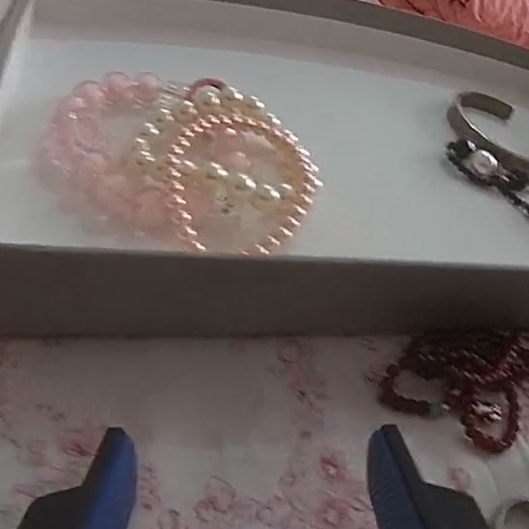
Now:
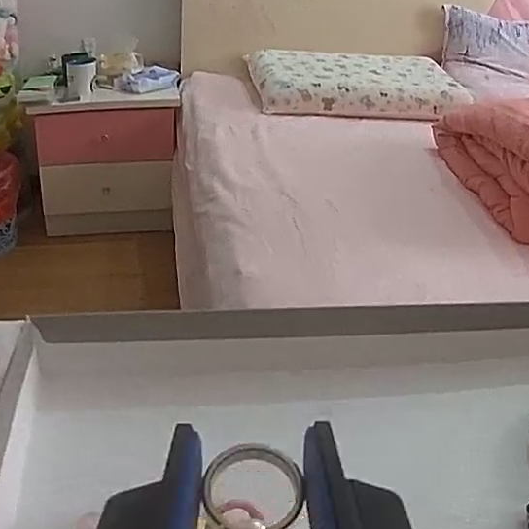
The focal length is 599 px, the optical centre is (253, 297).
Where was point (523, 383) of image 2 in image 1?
[445, 86]
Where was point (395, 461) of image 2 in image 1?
[337, 100]
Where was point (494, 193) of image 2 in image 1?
hidden
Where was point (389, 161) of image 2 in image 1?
out of view
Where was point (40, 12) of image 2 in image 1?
out of view
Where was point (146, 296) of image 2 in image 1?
hidden
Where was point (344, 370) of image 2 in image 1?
[294, 42]
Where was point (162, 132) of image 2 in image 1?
out of view
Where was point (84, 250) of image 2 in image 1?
hidden
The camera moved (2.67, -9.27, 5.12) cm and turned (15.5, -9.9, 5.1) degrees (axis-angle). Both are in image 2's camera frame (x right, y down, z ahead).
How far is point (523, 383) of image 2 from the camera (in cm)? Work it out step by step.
In image 1: (445, 86)
Lens distortion: too large to triangulate
Estimated depth ≈ 27.7 cm
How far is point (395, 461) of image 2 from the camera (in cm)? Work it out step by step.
In image 1: (337, 100)
Lens distortion: too large to triangulate
Estimated depth ≈ 23.5 cm
